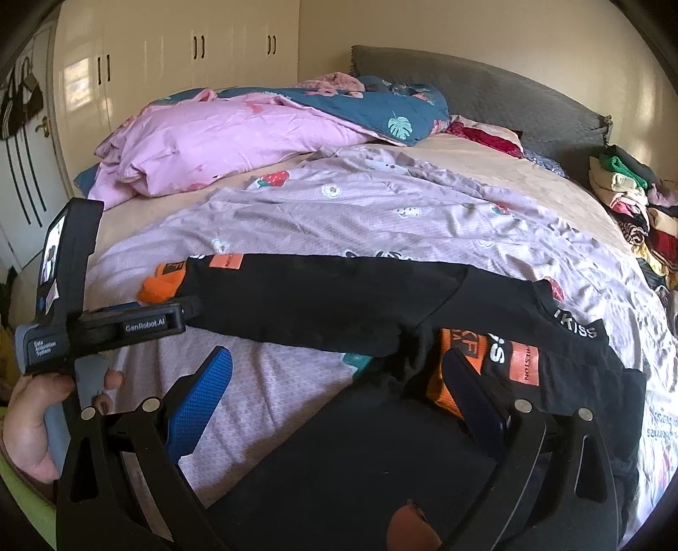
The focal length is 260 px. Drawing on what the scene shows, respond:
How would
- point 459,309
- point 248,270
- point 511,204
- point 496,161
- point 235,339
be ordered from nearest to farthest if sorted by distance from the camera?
point 235,339
point 459,309
point 248,270
point 511,204
point 496,161

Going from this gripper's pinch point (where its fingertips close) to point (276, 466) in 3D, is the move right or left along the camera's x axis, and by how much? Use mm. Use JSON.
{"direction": "left", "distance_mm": 43}

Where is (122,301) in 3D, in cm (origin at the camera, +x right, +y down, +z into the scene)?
(-27.2, 2.9, 24.6)

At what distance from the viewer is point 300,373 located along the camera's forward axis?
0.208 meters

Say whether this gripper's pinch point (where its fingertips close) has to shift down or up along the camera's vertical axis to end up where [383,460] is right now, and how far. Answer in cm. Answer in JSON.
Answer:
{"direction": "down", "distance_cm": 9.2}

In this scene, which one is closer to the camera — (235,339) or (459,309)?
(235,339)

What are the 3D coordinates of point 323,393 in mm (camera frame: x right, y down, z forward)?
(-10, 91, 193)

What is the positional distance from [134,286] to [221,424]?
22.8 centimetres

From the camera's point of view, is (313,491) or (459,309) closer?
(313,491)

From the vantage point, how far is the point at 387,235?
36.4cm

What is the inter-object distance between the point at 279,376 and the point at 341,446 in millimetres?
76

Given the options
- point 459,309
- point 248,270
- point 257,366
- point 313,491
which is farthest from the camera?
point 248,270

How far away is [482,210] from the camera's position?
45.8cm

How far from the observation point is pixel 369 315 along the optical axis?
0.238 metres

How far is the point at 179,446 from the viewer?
0.057 metres

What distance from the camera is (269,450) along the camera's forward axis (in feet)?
0.517

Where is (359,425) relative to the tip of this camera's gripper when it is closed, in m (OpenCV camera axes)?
(0.015, 0.070, 0.038)

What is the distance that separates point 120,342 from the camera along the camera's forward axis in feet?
0.366

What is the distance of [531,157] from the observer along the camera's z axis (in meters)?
1.189

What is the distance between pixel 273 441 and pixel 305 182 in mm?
468

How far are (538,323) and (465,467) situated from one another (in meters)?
0.199

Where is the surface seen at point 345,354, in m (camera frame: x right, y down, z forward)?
(0.008, 0.070, 0.232)

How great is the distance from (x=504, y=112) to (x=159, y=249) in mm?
2053

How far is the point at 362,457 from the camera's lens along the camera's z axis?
0.494 feet

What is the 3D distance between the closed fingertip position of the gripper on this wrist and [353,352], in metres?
0.099

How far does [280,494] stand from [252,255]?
0.890ft

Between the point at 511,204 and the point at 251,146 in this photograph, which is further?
the point at 251,146
